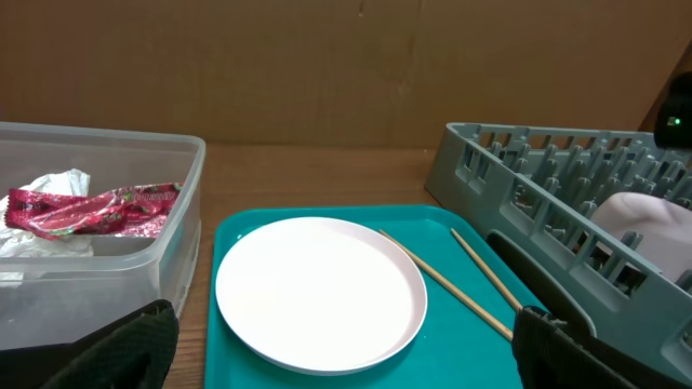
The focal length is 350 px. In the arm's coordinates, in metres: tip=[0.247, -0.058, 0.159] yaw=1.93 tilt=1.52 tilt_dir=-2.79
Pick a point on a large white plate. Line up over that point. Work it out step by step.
Large white plate: pixel (322, 295)
Spot straight below the gripper: below the picture
Error right in the picture ≈ 0.003 m
Error up in the picture ≈ 0.170 m
Picture right, in the arm's axes = (cos(yaw), sin(yaw)) = (cos(1.93), sin(1.93)) = (-0.352, 0.936)
Picture up, in the arm's axes = (-sin(yaw), cos(yaw)) = (-0.936, -0.352)
Move = error right × picture right + error up × picture up = 0.003 × (-0.352, 0.936) + 0.170 × (-0.936, -0.352) = (-0.160, -0.057) m
Target = tip + move = (0.247, -0.058) + (-0.160, -0.057) = (0.087, -0.115) m
Distance to move = √((-0.160)² + (-0.057)²) = 0.170 m
Already lined up (within 0.02 m)? 0.170 ≥ 0.02, so no
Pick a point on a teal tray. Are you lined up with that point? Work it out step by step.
Teal tray: pixel (457, 356)
Spot straight below the gripper: below the picture
Error right in the picture ≈ 0.120 m
Error up in the picture ≈ 0.123 m
Picture right, in the arm's axes = (cos(yaw), sin(yaw)) = (cos(1.93), sin(1.93)) = (-0.352, 0.936)
Picture up, in the arm's axes = (-sin(yaw), cos(yaw)) = (-0.936, -0.352)
Move = error right × picture right + error up × picture up = 0.120 × (-0.352, 0.936) + 0.123 × (-0.936, -0.352) = (-0.157, 0.069) m
Target = tip + move = (0.247, -0.058) + (-0.157, 0.069) = (0.090, 0.011) m
Distance to move = √((-0.157)² + 0.069²) = 0.171 m
Lined up (within 0.02 m)? 0.171 ≥ 0.02, so no
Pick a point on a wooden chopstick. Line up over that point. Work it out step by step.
Wooden chopstick: pixel (443, 281)
Spot straight below the gripper: below the picture
Error right in the picture ≈ 0.126 m
Error up in the picture ≈ 0.207 m
Picture right, in the arm's axes = (cos(yaw), sin(yaw)) = (cos(1.93), sin(1.93)) = (-0.352, 0.936)
Picture up, in the arm's axes = (-sin(yaw), cos(yaw)) = (-0.936, -0.352)
Move = error right × picture right + error up × picture up = 0.126 × (-0.352, 0.936) + 0.207 × (-0.936, -0.352) = (-0.238, 0.045) m
Target = tip + move = (0.247, -0.058) + (-0.238, 0.045) = (0.009, -0.013) m
Distance to move = √((-0.238)² + 0.045²) = 0.242 m
Already lined up (within 0.02 m)? 0.242 ≥ 0.02, so no
